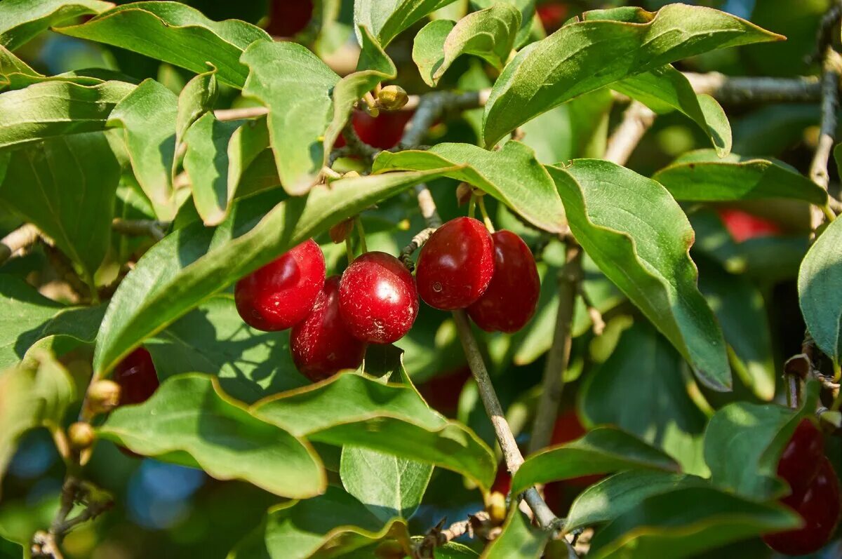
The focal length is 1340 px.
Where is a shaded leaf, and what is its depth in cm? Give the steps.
Pixel: (227, 255)
Edges: (98, 333), (447, 169)
Size in pixels = sqrt((447 - 98)^2 + (333 - 169)^2) = 386 px
Physical size ≈ 6.1 cm
Distance = focal length * physical size / size in pixels = 1340 * 6.1 / 386 = 21.2 cm
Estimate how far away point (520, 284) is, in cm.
25.3
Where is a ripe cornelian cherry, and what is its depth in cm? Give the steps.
Pixel: (325, 337)
Edges: (321, 379), (331, 276)
Size in pixels = sqrt((331 - 321)^2 + (379 - 276)^2) = 103 px
Physical size ≈ 1.9 cm
Distance = focal length * physical size / size in pixels = 1340 * 1.9 / 103 = 24.7 cm
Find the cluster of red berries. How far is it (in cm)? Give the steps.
Pixel: (388, 293)
Edges: (241, 315), (535, 270)
Size in pixels = sqrt((535 - 241)^2 + (315 - 270)^2) = 297 px
Physical size ≈ 5.3 cm
Distance = focal length * physical size / size in pixels = 1340 * 5.3 / 297 = 23.9 cm
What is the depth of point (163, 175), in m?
0.219
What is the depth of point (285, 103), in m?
0.214
